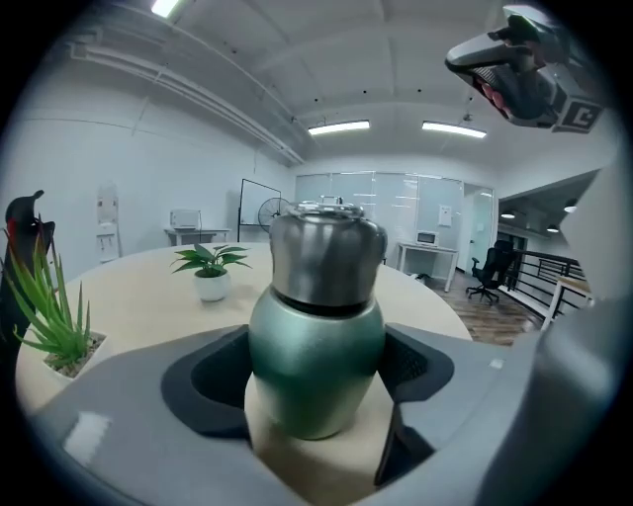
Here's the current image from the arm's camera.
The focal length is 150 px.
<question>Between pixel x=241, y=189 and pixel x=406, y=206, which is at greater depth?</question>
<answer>pixel x=406, y=206</answer>
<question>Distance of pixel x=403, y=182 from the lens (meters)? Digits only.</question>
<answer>2.89</answer>
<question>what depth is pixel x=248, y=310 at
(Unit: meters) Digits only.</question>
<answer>0.20</answer>
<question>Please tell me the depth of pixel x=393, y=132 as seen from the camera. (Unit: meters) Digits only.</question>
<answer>2.76</answer>
